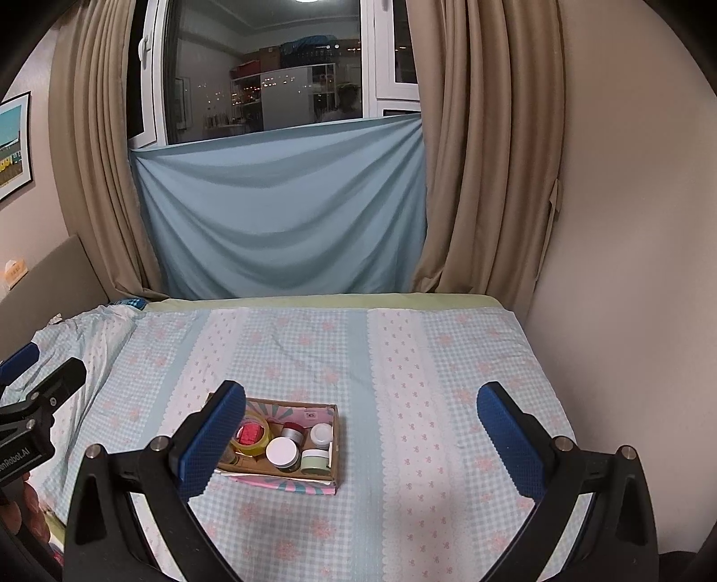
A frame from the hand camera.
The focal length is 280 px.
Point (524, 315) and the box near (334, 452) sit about ninety centimetres from each other.
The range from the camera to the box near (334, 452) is forty-six centimetres.
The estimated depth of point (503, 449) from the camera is eight centimetres.
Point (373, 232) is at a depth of one hundred three centimetres.
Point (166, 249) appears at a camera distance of one hundred four centimetres.
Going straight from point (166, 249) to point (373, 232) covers ninety-five centimetres.
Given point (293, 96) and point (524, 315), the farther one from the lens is point (524, 315).
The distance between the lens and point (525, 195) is seventy-seven centimetres.
